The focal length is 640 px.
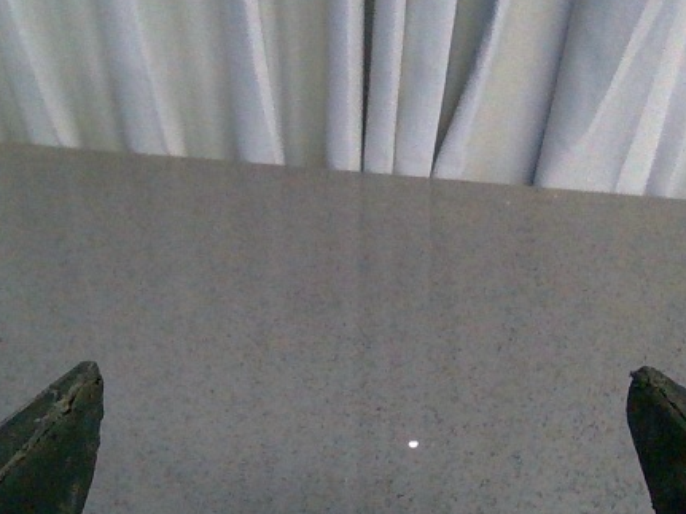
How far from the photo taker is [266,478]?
0.358m

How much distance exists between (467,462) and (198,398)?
0.171 meters

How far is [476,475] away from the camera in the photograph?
14.23 inches

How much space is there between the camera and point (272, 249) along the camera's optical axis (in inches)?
21.75

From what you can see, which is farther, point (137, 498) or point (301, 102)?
point (301, 102)

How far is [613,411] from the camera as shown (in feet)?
1.312

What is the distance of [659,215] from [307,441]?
1.344ft

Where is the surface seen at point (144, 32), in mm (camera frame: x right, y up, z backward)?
(-204, 230, -634)

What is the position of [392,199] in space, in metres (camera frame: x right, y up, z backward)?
(0.048, 0.056, -0.624)

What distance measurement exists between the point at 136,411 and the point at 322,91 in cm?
38.4

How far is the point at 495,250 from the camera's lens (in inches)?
21.68

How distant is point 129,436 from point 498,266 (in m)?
0.315

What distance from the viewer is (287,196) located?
0.633 metres

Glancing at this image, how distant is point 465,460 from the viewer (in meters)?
0.370

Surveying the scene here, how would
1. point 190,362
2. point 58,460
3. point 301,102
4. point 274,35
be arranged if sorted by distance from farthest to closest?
point 301,102
point 274,35
point 190,362
point 58,460

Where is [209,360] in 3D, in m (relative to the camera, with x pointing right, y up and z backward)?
(-0.093, -0.072, -0.438)

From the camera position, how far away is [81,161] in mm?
704

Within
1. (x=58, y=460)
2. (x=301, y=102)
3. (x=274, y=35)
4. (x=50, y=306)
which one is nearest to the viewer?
(x=58, y=460)

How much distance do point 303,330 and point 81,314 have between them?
0.172 meters

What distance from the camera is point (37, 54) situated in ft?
2.213

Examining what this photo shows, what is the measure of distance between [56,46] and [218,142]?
20.7 centimetres

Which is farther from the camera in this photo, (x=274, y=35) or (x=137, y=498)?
(x=274, y=35)

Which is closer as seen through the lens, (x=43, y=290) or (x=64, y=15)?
(x=43, y=290)
